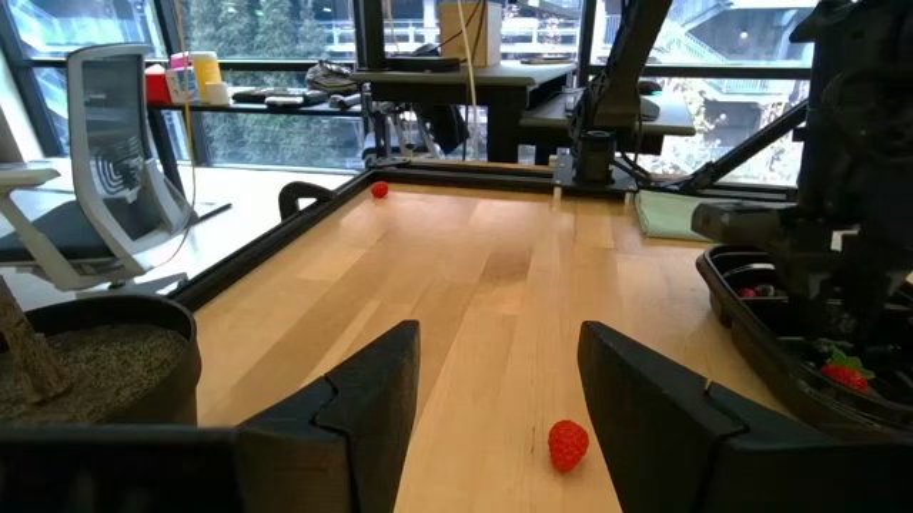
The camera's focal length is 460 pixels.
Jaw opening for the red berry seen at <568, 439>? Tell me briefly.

0.022 meters, roughly.

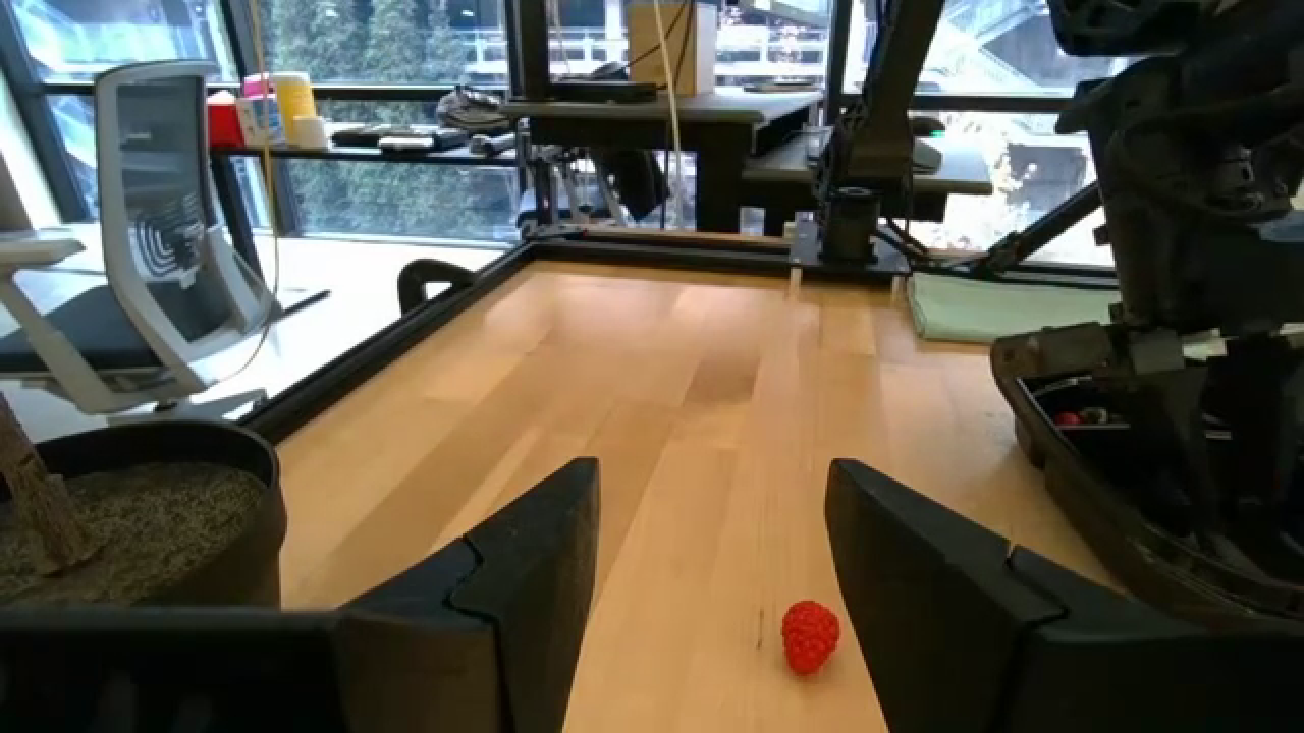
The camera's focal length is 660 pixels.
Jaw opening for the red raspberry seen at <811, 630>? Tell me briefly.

0.023 meters, roughly.

